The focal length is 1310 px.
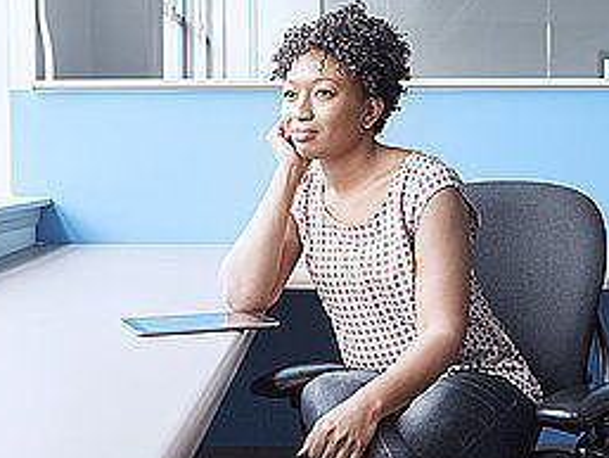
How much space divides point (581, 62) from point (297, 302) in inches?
140

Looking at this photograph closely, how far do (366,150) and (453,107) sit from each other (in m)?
1.15

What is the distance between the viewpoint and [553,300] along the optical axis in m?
2.11

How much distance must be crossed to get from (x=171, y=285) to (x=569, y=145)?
3.85ft

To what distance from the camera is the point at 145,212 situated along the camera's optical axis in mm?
3163

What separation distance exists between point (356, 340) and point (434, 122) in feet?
4.00

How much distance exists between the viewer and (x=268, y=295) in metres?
2.07

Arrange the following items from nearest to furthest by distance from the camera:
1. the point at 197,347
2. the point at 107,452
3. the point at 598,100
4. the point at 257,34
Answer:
the point at 107,452 → the point at 197,347 → the point at 598,100 → the point at 257,34

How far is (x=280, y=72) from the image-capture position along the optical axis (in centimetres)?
203

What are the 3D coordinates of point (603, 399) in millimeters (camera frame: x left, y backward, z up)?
(-431, -1872, -246)

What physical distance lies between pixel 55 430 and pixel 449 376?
2.62 feet

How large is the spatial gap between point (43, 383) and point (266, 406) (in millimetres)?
1776

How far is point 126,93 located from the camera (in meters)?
3.14

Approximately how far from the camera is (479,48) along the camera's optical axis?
6145 mm

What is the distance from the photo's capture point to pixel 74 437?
120cm

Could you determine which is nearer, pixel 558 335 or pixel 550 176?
pixel 558 335

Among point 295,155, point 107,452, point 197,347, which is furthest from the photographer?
point 295,155

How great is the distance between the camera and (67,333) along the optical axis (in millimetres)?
1829

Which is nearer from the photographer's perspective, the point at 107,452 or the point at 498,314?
the point at 107,452

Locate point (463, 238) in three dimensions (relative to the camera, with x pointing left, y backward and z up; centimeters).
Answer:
(-23, -187, -1)

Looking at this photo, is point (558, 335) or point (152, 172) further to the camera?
point (152, 172)

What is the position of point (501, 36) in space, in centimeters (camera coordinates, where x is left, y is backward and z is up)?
(-94, -618, 92)

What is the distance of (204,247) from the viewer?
311 cm
